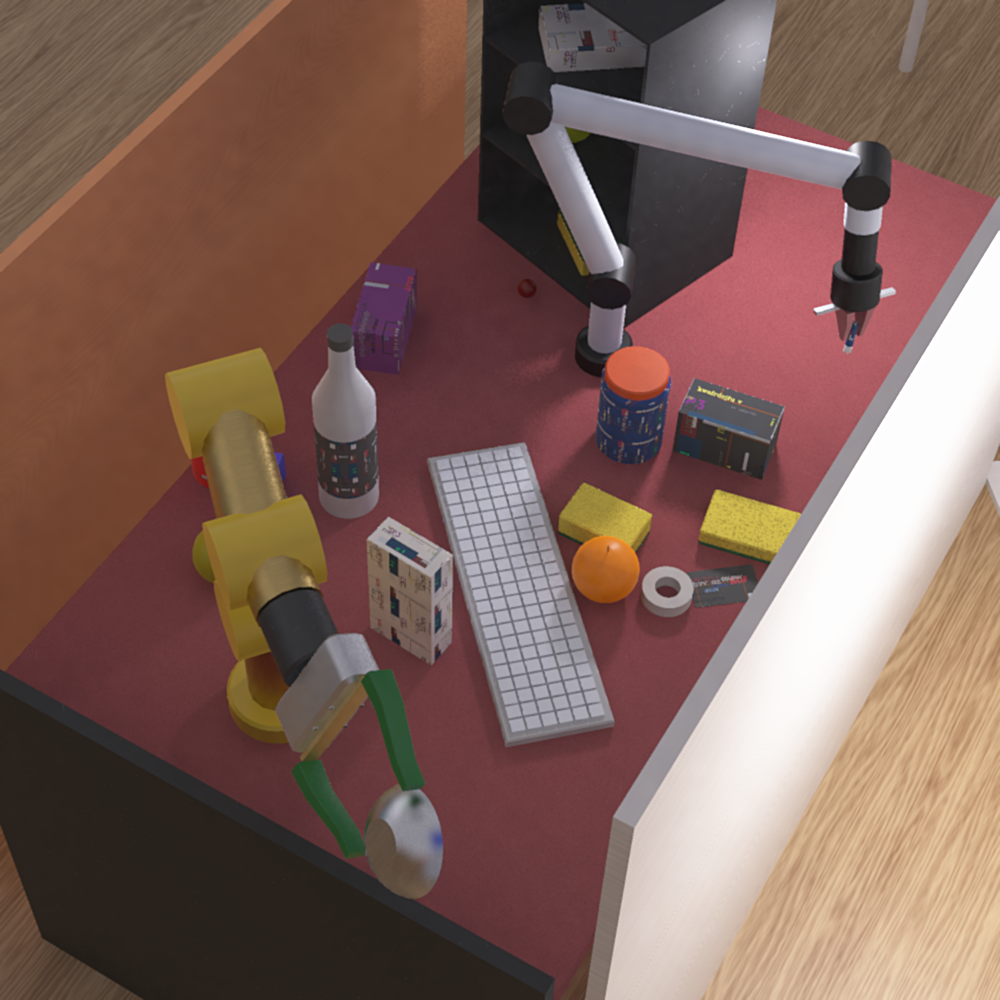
What is the distance between the card at (723, 585) and point (749, 256), measured point to point?
0.58 m.
Which is closer to the camera if you compare the bowl at (404, 842) and the card at (723, 585)?
The bowl.
How far is the sponge at (746, 527) from me, looking through this camera?
2.38 m.
Taking the keyboard at (518, 596) as the closer one, how much farther is point (149, 494)?
0.53 m.
Please identify which of point (746, 149) and point (749, 256) is nearest the camera.
Point (746, 149).
From the camera, how far is point (754, 109)?
2.50 m.
distance camera point (188, 543)
2.38 m.
